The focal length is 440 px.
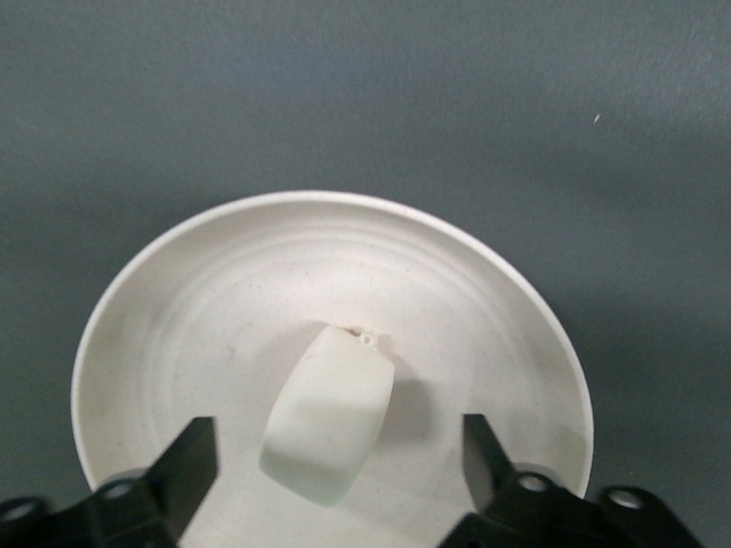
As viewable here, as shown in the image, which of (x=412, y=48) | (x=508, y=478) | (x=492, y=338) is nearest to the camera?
(x=508, y=478)

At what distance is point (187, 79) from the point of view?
15.8 centimetres

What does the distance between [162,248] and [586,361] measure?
0.562 ft

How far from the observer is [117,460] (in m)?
0.187

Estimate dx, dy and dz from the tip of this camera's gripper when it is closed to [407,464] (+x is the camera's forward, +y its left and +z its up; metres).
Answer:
(0.027, -0.027, -0.018)

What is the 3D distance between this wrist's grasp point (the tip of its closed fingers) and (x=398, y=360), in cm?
4.0

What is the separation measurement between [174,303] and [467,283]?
0.117 m

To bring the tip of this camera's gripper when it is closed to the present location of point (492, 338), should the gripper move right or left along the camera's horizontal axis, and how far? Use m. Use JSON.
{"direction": "right", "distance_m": 0.058}

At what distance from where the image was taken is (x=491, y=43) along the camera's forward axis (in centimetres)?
14.8

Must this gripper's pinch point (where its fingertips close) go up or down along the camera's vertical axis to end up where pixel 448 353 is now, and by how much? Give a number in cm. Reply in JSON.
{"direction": "up", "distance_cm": 3.3}

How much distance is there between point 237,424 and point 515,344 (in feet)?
0.403

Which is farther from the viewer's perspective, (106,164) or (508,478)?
(106,164)

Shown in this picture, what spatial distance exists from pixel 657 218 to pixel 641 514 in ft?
0.358

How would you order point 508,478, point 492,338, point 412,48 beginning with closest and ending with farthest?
point 508,478 < point 412,48 < point 492,338

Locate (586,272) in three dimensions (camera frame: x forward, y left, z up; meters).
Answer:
(0.167, -0.082, 0.003)

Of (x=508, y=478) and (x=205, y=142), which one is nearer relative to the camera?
(x=508, y=478)

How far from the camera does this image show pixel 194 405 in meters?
0.193

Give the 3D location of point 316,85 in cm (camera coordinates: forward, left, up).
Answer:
(15.6, 1.8, 6.9)

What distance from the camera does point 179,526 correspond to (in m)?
0.122

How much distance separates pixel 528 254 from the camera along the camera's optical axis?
16.7 centimetres

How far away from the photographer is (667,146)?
153mm

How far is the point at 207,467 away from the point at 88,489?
117 millimetres

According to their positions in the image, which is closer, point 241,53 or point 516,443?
point 241,53

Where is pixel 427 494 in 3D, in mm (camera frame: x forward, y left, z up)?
(194, -26, -95)

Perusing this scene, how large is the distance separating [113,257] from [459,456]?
16.7 centimetres

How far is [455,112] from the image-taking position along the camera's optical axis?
155mm

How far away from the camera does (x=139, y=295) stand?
0.566 ft
